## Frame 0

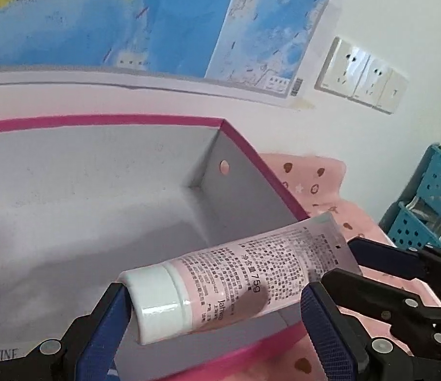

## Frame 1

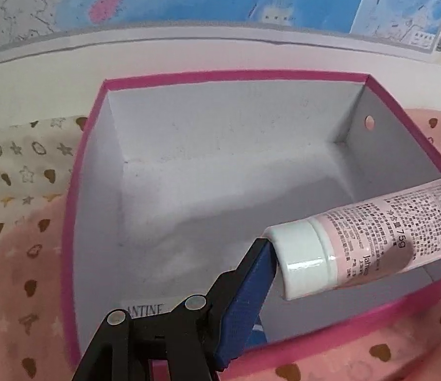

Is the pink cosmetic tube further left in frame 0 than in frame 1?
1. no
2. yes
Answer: 2
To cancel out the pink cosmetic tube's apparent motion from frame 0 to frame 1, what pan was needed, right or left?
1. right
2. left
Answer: 1
